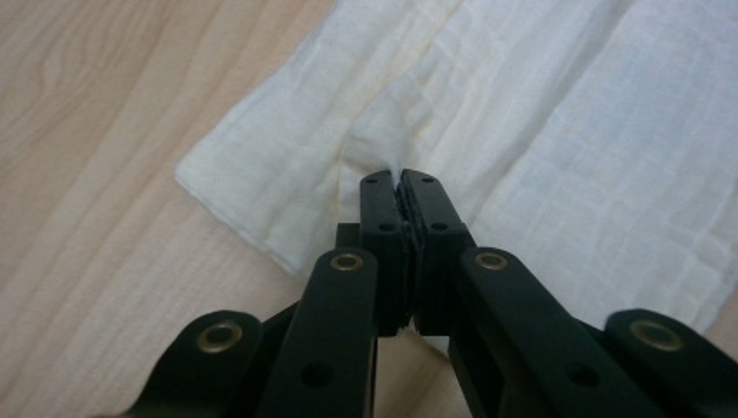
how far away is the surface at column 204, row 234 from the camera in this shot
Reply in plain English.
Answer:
The camera is 0.119m from the surface at column 204, row 234.
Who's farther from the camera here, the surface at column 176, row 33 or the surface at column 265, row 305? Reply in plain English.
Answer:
I think the surface at column 176, row 33.
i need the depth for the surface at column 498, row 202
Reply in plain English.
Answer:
It's roughly 0.117m from the lens.
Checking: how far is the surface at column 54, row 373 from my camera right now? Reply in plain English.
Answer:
About 0.110m.
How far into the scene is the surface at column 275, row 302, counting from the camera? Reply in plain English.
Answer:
0.112m.
